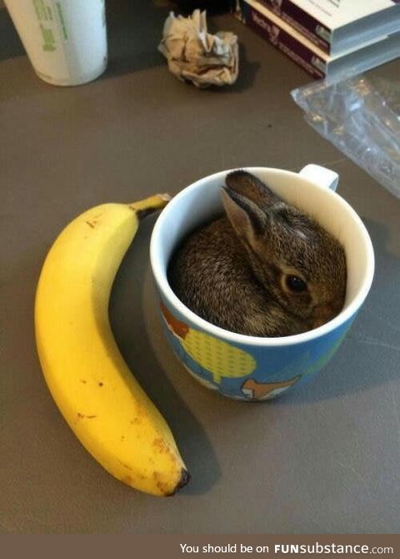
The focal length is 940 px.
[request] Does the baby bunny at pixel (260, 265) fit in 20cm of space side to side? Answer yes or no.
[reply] yes
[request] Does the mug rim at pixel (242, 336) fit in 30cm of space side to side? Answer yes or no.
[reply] yes
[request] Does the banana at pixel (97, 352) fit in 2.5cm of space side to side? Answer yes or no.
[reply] no
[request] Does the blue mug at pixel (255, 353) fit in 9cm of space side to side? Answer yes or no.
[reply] no
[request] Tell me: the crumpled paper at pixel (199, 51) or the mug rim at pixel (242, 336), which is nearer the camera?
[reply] the mug rim
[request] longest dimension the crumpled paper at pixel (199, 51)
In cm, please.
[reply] 6.8cm
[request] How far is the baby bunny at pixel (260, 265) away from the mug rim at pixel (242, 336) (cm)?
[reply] 6.6cm
